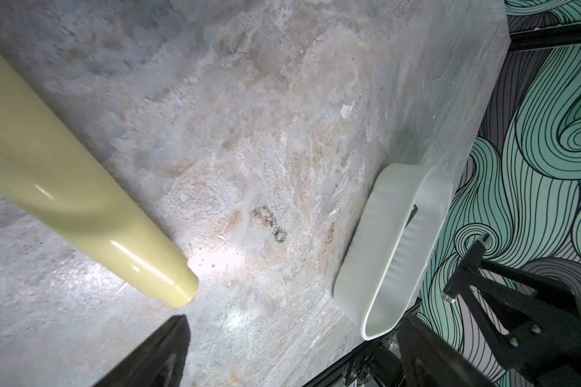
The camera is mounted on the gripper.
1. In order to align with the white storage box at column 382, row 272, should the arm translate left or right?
right
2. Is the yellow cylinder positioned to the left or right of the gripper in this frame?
left
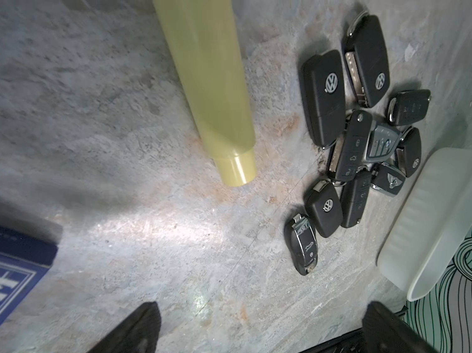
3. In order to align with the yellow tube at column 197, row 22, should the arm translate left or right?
left
